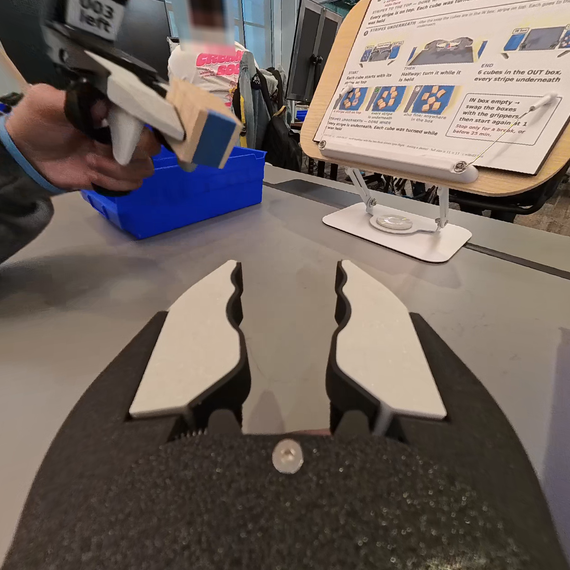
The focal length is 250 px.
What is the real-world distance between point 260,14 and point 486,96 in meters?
6.862

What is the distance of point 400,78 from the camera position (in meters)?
0.321

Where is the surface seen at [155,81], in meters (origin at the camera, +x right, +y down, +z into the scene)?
(-0.114, -0.180, 0.225)

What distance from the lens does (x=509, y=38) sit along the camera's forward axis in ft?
0.830

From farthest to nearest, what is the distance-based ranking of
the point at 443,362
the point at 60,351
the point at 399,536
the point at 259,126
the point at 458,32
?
the point at 259,126
the point at 458,32
the point at 60,351
the point at 443,362
the point at 399,536

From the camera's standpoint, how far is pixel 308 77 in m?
1.088

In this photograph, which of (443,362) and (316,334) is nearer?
(443,362)

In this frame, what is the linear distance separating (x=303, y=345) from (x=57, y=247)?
0.407 meters

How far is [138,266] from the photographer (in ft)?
1.145

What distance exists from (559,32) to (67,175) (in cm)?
49.6

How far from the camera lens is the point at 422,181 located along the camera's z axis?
0.306 m

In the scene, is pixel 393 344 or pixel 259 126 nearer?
pixel 393 344

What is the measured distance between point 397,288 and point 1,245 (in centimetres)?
44.0

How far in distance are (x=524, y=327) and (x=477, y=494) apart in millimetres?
293

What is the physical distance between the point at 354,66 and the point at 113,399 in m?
0.484

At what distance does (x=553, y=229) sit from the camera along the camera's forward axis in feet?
7.040

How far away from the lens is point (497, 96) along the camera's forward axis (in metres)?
0.258

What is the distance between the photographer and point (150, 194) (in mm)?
383

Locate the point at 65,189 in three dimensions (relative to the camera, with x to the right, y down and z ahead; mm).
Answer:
(-229, -100, 270)

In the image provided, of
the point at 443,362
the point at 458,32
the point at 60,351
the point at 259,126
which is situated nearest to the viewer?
the point at 443,362

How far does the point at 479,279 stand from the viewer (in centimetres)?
32.2

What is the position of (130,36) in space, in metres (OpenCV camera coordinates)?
(-1.778, -2.877, 2.937)

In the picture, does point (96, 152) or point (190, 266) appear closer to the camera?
point (96, 152)
